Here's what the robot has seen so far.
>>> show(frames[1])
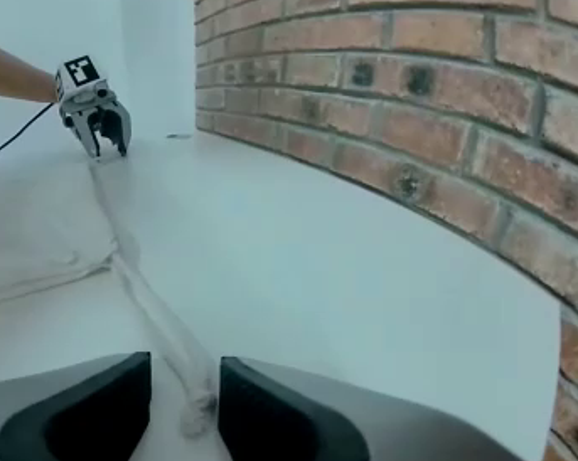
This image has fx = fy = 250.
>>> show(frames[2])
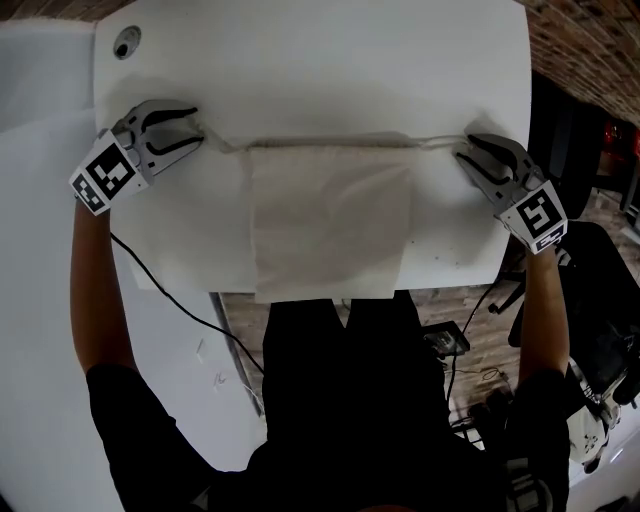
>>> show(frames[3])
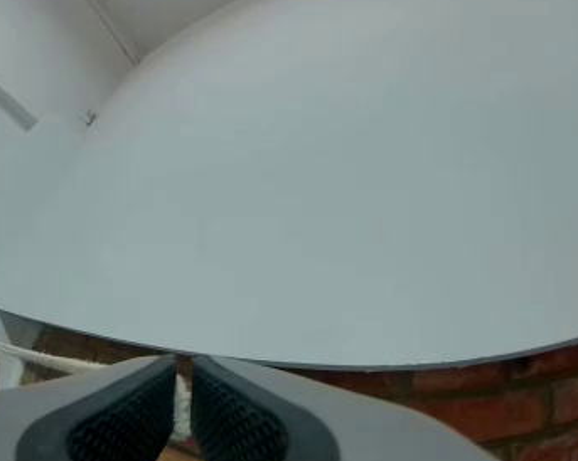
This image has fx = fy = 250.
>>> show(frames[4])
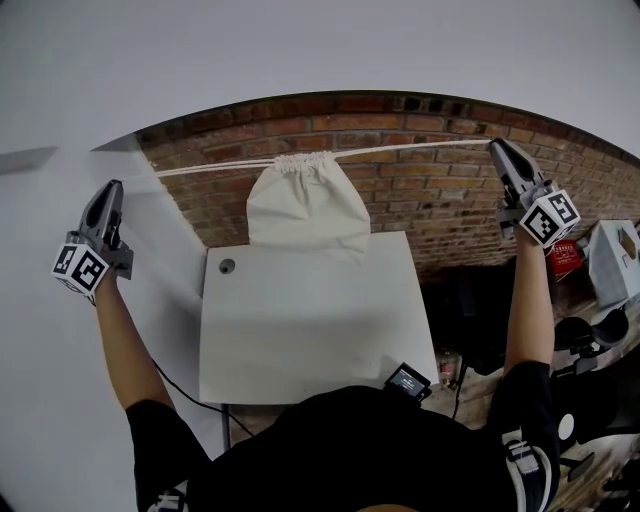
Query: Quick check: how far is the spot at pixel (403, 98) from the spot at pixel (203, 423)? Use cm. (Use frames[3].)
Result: About 38.2 cm, straight-line.
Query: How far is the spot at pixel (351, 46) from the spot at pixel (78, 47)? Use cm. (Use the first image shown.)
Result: Somewhere around 69.8 cm.
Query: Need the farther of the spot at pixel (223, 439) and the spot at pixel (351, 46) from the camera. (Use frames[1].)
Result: Looks like the spot at pixel (351, 46).
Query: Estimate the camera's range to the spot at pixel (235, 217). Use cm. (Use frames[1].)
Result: Estimated at 24.4 cm.
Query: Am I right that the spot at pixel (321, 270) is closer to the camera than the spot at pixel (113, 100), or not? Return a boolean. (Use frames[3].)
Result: true
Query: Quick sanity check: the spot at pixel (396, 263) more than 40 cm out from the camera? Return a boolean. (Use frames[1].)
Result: false
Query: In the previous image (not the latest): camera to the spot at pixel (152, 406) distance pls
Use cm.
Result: Roughly 7.1 cm.
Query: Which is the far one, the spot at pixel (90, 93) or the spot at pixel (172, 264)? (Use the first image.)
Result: It's the spot at pixel (90, 93).
